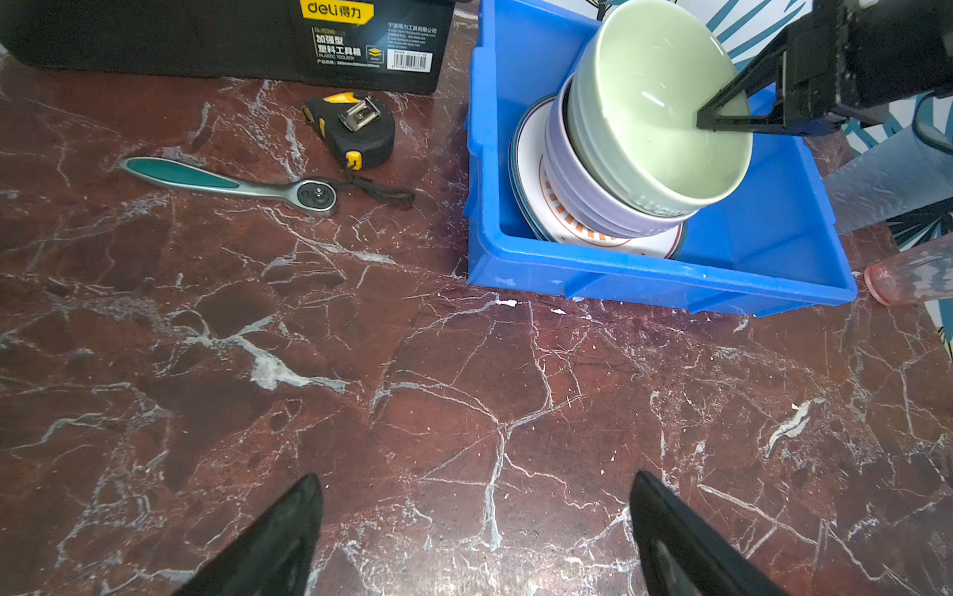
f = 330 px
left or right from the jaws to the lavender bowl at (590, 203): Right
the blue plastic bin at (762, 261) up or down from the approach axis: Down
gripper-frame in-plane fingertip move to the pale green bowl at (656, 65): Right 6.4in / up 5.0in
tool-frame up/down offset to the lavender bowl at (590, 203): Up 1.2in
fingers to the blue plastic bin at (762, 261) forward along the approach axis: 11.4in
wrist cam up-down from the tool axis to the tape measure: Up 3.4in
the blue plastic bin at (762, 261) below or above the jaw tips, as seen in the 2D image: Above
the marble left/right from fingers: Left 6.9in
